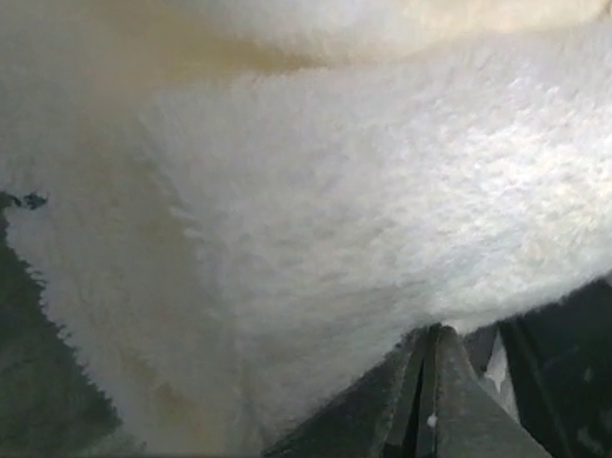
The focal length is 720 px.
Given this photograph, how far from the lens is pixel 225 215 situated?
0.108 m

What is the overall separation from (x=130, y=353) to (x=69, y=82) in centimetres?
4.3

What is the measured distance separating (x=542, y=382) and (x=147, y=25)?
0.366 ft

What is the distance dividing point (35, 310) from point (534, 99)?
3.64 inches

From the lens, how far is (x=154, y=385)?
0.124 m

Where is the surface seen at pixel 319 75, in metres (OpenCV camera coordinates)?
(0.003, -0.025, 0.120)

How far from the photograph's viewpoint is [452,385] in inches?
3.99

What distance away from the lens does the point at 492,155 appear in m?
0.119

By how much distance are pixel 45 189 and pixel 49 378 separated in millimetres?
37

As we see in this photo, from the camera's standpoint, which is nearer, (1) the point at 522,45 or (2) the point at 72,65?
(2) the point at 72,65

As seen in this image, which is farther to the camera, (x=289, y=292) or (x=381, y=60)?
(x=381, y=60)

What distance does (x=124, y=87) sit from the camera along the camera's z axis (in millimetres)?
113

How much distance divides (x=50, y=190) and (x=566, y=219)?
83mm

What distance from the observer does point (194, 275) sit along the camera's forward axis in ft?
0.359

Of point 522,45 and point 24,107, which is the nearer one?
point 24,107

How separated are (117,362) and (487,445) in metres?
0.069

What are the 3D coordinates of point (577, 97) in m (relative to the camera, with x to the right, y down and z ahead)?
(0.051, -0.025, 0.129)

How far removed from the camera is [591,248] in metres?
0.127

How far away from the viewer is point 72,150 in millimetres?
113

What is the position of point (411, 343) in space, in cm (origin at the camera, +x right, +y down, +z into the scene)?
(1.8, 2.0, 12.2)

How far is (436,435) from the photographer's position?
0.275 ft
